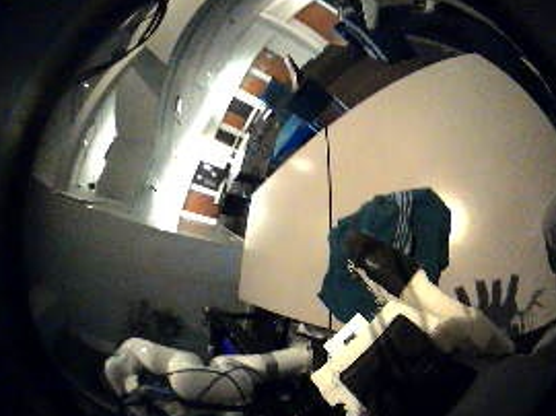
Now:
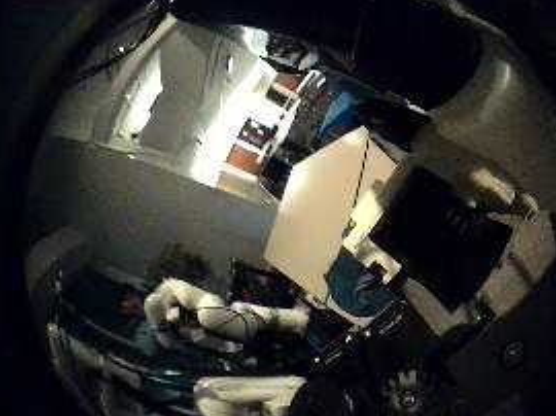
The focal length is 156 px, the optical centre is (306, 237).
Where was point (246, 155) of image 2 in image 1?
[202, 199]
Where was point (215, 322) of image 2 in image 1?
[193, 390]
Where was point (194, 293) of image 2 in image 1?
[162, 353]
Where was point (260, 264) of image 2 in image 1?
[236, 308]
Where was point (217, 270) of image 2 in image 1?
[191, 323]
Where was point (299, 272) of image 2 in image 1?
[283, 306]
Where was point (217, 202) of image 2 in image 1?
[180, 249]
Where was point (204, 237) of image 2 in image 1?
[171, 290]
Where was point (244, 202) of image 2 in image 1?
[207, 245]
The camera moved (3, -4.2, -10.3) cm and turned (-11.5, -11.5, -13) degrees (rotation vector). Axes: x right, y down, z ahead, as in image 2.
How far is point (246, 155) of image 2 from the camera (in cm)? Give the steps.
Same point in image 1: (202, 199)
Lens distortion: too large to triangulate
Depth: about 540.4 cm
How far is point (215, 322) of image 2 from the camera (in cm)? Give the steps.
Same point in image 1: (193, 390)
Lens distortion: too large to triangulate
Depth: about 38.2 cm
